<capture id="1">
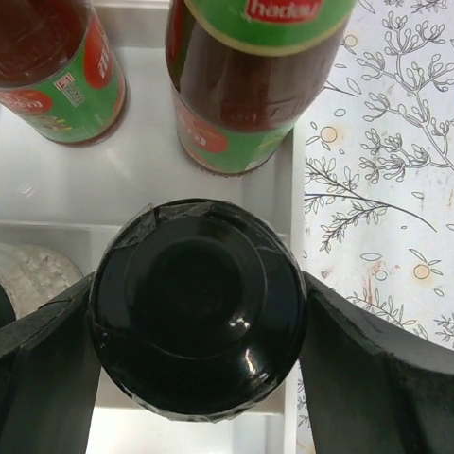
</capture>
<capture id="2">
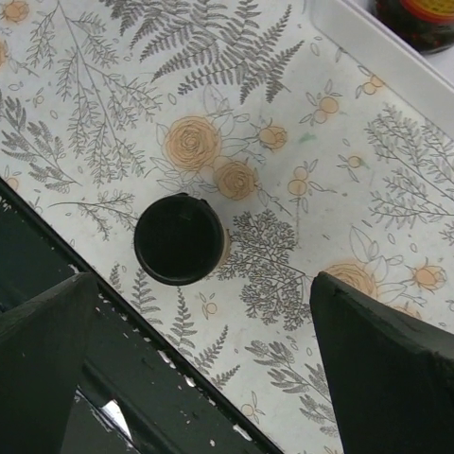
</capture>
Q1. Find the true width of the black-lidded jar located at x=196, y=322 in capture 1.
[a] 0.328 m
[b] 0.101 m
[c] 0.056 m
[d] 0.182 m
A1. [c]

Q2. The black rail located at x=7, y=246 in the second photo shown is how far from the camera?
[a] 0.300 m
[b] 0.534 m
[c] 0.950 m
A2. [a]

